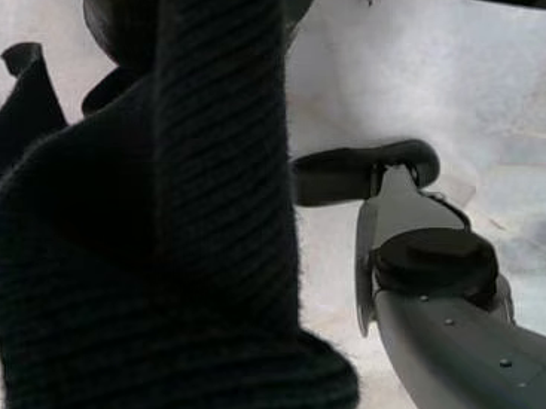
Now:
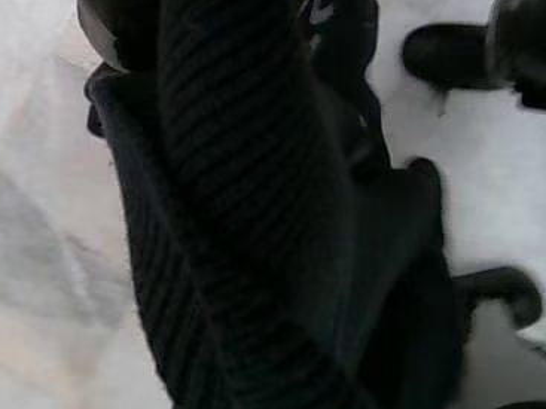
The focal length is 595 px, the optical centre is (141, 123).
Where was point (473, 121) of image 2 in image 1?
[396, 12]
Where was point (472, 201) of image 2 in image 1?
[389, 83]
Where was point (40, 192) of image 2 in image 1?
out of view
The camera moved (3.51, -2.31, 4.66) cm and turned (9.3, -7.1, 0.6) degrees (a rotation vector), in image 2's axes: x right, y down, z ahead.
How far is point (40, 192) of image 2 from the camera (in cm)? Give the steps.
In image 1: out of view, so can't triangulate
Depth ≈ 78.3 cm
